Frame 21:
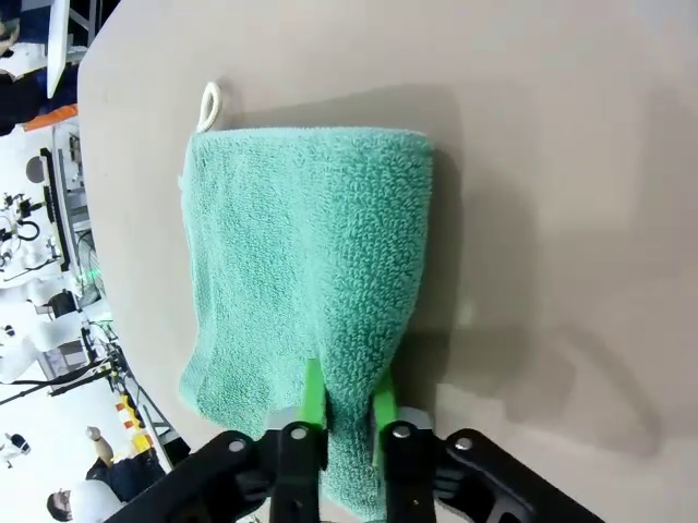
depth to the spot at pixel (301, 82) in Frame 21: 15 cm
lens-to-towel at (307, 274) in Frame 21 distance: 14 cm
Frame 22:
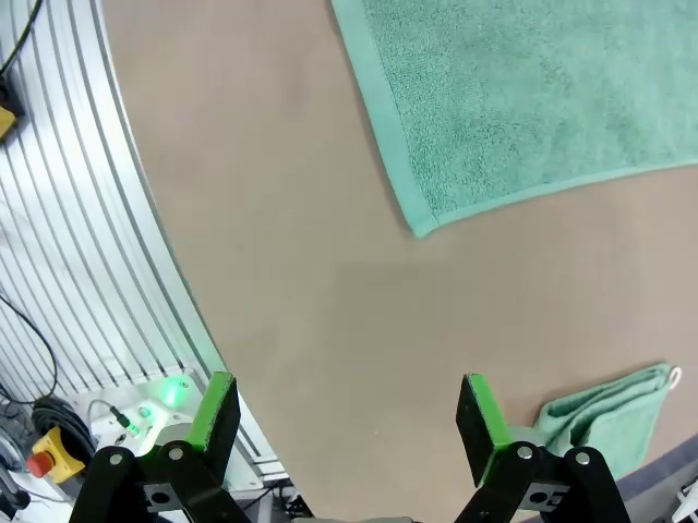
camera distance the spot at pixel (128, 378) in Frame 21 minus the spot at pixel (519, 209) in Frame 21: 158 cm
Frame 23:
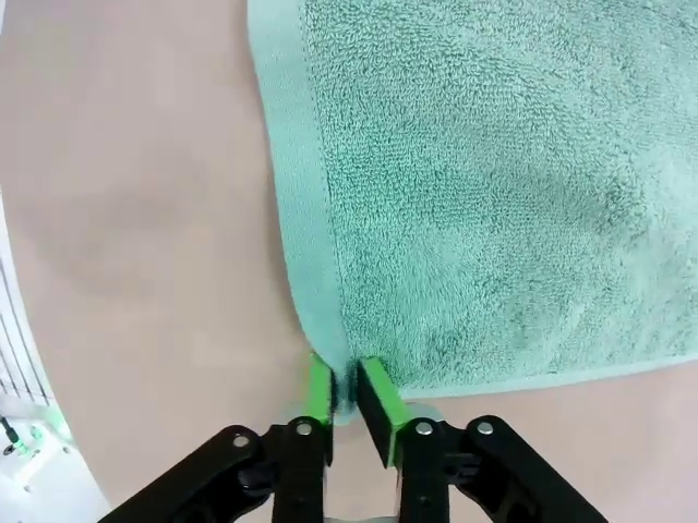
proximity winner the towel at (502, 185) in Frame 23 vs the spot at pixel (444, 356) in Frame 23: The towel at (502, 185) in Frame 23
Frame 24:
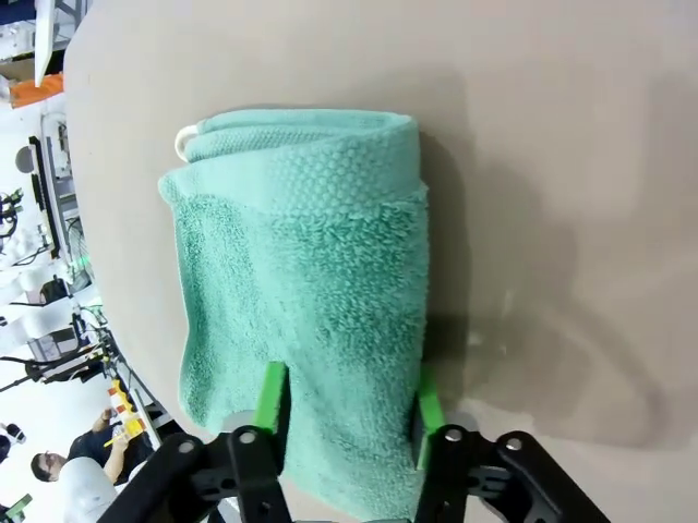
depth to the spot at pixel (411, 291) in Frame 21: 12 cm
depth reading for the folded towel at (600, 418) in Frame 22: 31 cm
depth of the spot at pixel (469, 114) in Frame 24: 11 cm
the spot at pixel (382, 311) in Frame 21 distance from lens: 12 cm
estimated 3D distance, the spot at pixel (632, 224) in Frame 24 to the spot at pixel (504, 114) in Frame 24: 5 cm
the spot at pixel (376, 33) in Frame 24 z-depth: 12 cm
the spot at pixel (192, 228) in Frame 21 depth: 20 cm
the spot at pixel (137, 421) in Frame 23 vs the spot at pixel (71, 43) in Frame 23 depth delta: 6 cm
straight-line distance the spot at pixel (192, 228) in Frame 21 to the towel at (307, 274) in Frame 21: 10 cm
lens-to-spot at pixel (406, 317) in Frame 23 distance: 14 cm
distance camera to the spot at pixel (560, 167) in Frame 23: 12 cm
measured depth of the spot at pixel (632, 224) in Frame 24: 8 cm
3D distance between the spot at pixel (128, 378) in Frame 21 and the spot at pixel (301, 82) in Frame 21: 197 cm
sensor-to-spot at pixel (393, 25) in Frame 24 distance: 11 cm
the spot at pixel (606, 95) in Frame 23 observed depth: 11 cm
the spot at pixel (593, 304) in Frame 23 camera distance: 14 cm
